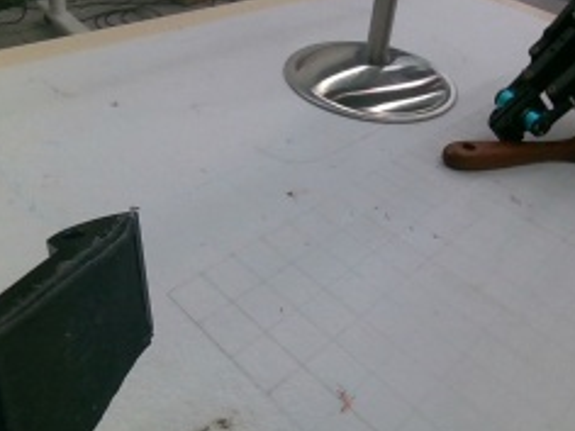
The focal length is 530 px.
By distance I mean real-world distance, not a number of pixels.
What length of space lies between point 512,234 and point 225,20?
360mm

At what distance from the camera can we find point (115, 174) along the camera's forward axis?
0.33 m

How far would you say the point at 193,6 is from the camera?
2268 millimetres

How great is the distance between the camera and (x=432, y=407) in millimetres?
220

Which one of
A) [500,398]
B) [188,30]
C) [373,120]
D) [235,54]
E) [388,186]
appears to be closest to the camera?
[500,398]

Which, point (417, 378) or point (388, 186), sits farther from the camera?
point (388, 186)

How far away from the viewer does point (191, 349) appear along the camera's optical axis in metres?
0.24

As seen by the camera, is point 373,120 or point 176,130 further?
point 373,120

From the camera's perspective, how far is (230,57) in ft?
1.54

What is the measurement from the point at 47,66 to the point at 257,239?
0.827 feet

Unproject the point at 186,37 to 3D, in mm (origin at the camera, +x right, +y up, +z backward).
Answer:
(-90, 162, -491)

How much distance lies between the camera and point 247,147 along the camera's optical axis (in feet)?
1.19

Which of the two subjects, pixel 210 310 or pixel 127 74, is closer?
pixel 210 310

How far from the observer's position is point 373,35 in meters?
0.43

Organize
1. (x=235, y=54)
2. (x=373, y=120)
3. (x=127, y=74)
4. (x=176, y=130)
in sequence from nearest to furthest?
(x=176, y=130) < (x=373, y=120) < (x=127, y=74) < (x=235, y=54)

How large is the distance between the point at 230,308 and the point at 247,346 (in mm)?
24

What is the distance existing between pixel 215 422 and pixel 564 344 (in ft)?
0.55

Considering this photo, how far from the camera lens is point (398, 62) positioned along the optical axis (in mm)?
470

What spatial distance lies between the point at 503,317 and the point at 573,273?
0.203ft

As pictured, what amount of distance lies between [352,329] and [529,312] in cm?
9.5

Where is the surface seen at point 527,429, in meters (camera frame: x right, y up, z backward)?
(0.101, -0.090, -0.213)

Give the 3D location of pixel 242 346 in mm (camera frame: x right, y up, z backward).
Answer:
(-19, -58, -240)

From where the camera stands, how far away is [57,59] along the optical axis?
44.1cm
